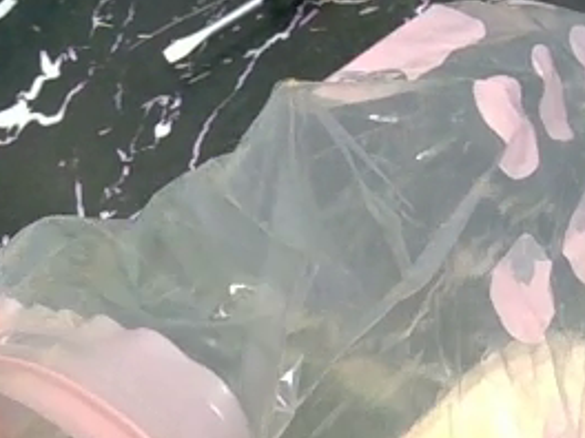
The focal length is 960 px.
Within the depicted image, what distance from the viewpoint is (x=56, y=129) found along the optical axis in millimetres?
398

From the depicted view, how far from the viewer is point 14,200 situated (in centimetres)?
39.0

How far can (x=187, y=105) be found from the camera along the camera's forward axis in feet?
1.31

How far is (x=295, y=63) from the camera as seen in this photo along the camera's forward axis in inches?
15.82

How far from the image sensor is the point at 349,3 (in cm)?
40.9

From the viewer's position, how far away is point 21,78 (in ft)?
1.33

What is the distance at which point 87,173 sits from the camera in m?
0.39

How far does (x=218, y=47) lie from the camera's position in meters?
0.41

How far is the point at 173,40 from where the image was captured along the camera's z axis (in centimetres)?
40.8

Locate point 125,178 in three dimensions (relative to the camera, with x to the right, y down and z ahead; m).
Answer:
(-0.068, -0.016, 0.390)
